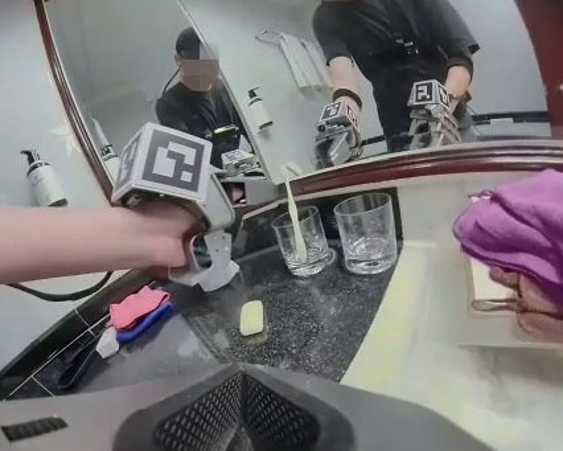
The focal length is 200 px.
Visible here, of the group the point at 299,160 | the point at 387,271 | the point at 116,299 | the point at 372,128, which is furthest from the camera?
the point at 372,128

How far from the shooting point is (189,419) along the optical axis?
49 mm

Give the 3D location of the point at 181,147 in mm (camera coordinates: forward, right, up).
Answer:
(165, -87, 74)

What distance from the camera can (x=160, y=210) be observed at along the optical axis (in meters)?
0.17

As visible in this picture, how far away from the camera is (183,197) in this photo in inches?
6.39

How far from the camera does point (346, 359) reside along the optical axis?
16.4 cm

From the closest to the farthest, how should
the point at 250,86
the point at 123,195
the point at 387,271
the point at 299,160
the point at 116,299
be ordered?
1. the point at 123,195
2. the point at 387,271
3. the point at 116,299
4. the point at 250,86
5. the point at 299,160

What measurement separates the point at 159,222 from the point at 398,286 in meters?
0.28

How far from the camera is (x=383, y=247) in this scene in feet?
0.86

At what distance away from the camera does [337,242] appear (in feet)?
1.25

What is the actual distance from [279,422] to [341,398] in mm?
29

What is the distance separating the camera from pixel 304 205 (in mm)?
392

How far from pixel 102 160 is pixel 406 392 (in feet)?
2.25

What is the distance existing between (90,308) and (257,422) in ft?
1.78

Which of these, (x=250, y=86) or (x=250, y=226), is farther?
(x=250, y=86)

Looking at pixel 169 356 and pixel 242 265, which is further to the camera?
pixel 242 265

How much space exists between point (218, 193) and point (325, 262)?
8.31 inches

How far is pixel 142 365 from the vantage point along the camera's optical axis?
212 millimetres

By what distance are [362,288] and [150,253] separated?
0.26 meters

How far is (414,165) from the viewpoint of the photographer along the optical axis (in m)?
0.25

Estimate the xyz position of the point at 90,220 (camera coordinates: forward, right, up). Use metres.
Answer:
(0.120, -0.155, 0.012)

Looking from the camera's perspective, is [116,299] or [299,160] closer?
[116,299]

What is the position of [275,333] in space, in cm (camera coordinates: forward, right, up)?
(22.2, -0.4, -13.2)
